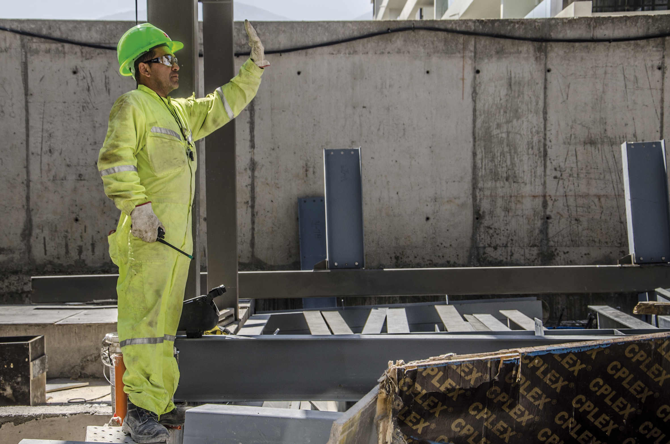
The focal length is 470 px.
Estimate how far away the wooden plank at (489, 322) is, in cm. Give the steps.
Edges: (473, 314), (510, 330)
Actual size ≈ 33.9 cm
Size in the image = √((510 - 473)² + (330 - 314)²) = 40 px
Depth = focal length × actual size / size in the image = 470 × 33.9 / 40 = 398.3 cm
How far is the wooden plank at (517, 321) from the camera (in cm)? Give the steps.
Edges: (499, 311), (534, 329)
Actual size ≈ 35.0 cm
Size in the image = √((534 - 499)² + (329 - 311)²) = 39 px
Depth = focal length × actual size / size in the image = 470 × 35.0 / 39 = 421.8 cm
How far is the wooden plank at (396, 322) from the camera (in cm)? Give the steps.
Edges: (398, 308), (398, 333)
Actual size ≈ 20.7 cm
Size in the image = 333 - 308 = 25 px
Depth = focal length × actual size / size in the image = 470 × 20.7 / 25 = 389.2 cm
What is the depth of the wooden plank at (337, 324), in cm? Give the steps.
Edges: (321, 311), (353, 333)
Actual size ≈ 32.5 cm
Size in the image = √((353 - 321)² + (333 - 311)²) = 39 px
Depth = focal length × actual size / size in the image = 470 × 32.5 / 39 = 391.7 cm
